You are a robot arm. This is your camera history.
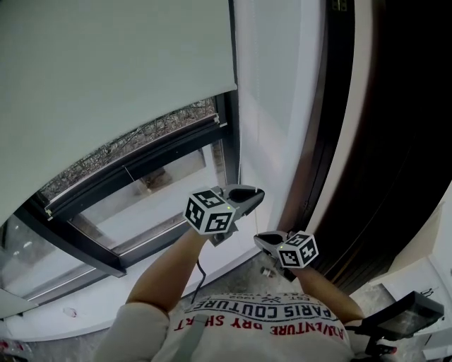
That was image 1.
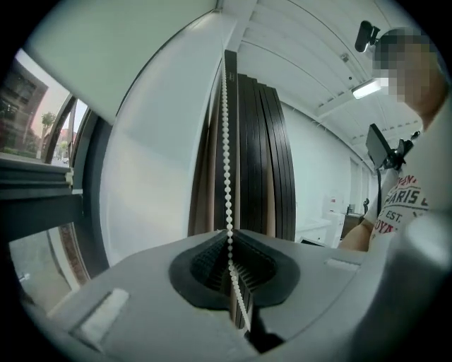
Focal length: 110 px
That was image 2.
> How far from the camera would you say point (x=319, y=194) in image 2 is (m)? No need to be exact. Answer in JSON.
{"value_m": 1.58}
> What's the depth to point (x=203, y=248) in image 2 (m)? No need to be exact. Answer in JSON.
{"value_m": 0.07}
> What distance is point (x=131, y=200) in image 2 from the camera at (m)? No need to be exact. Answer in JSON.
{"value_m": 0.21}
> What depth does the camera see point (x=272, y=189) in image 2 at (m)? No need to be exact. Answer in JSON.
{"value_m": 0.44}
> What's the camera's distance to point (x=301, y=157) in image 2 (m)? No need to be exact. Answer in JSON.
{"value_m": 1.55}
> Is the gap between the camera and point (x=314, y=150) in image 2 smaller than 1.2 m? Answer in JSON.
{"value": false}
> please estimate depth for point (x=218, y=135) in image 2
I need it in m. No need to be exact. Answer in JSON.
{"value_m": 0.29}
